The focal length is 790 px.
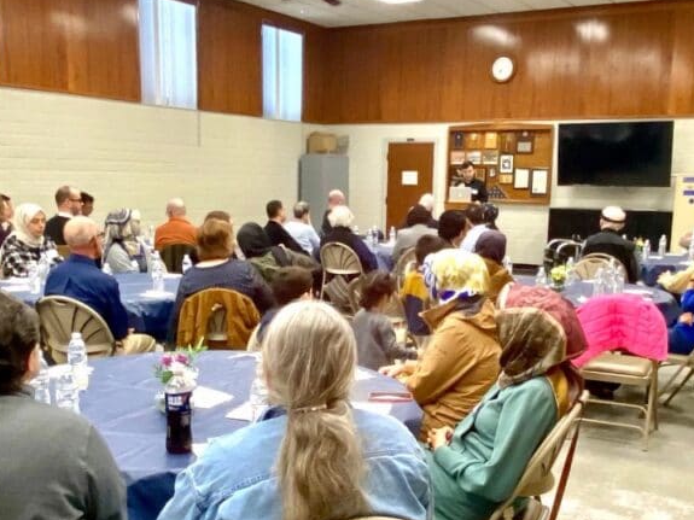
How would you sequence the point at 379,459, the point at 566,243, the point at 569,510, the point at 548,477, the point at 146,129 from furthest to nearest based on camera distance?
the point at 146,129, the point at 566,243, the point at 569,510, the point at 548,477, the point at 379,459

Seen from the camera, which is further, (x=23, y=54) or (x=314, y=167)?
(x=314, y=167)

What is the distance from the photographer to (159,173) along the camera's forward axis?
10655 millimetres

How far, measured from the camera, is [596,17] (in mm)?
11635

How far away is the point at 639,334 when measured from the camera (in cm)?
445

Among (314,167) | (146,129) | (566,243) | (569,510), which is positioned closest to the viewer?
(569,510)

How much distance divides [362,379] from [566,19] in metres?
10.2

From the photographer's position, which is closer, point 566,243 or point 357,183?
point 566,243

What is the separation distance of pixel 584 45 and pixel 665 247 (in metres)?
3.89

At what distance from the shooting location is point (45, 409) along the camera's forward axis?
1.67 m

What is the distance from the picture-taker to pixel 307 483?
4.72 ft

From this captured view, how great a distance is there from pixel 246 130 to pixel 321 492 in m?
11.0

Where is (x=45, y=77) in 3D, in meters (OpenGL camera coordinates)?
(-3.40, 2.03, -9.18)

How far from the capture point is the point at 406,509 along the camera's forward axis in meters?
1.59

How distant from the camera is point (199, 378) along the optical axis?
9.30 ft

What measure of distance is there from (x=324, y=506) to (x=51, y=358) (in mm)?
2885

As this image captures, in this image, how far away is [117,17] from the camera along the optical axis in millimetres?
10043

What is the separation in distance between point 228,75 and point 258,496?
10829 mm

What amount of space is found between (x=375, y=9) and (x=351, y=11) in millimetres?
434

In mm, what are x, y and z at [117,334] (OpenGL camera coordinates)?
(-1216, -401, -4187)

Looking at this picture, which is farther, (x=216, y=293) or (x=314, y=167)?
(x=314, y=167)

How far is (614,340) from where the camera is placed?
4.51m

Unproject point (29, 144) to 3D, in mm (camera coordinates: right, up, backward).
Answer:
(-3519, 1267, -8964)
